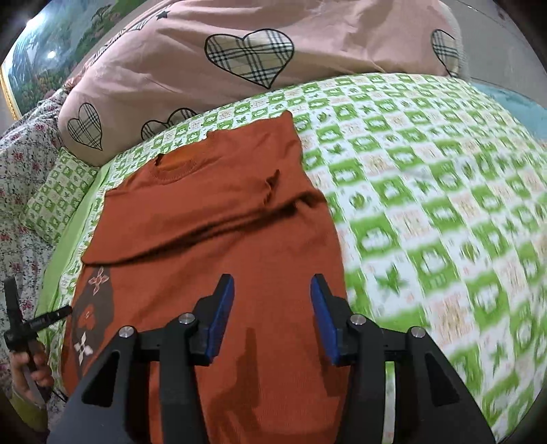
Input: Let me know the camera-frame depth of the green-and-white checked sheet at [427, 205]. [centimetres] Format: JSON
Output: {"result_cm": 16.1}
